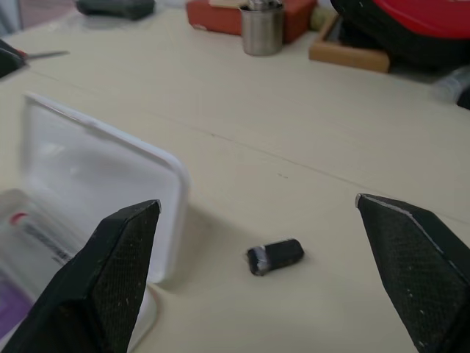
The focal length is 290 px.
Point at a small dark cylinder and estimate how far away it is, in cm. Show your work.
Location: (275, 257)
Edge pixels: (248, 263), (303, 251)
Size in the image = sqrt((303 - 248)^2 + (263 - 251)^2) = 56 px
True size ≈ 4.2 cm
Distance from the camera = focal length * true size / size in the image = 290 * 4.2 / 56 = 21.8 cm
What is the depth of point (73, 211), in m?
0.259
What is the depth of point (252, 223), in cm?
24.6
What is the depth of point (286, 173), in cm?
28.7
